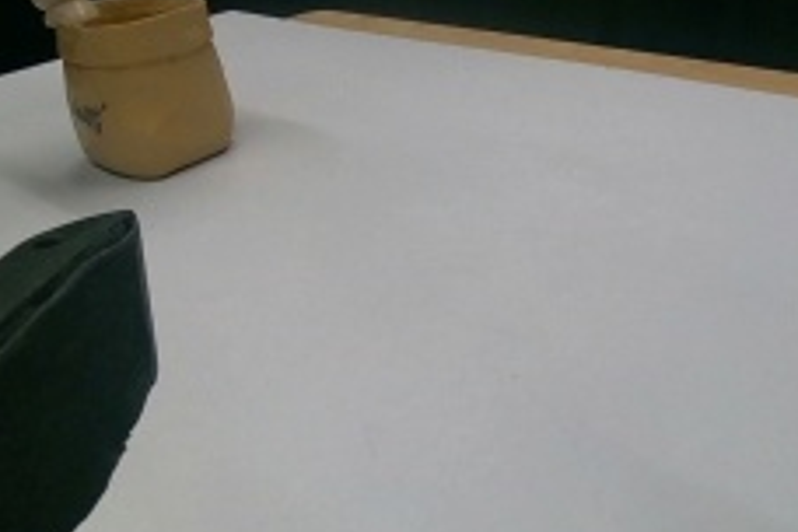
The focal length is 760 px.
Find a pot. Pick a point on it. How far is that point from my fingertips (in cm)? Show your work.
Where the fingertips would meet: pixel (510, 229), depth ≈ 11.2 cm
Pot: pixel (145, 82), depth ≈ 35.5 cm
Ahead = object depth − fingertip depth = 35.5 − 11.2 = 24.3 cm
Right of the fingertips ≈ -15.1 cm
Down from the fingertips ≈ -5.5 cm
Distance = √(ahead² + right² + down²) = √(24.3² + (-15.1)² + (-5.5)²) = 29.1 cm
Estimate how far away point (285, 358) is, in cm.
24.0
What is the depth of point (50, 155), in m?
0.411
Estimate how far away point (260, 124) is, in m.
0.433
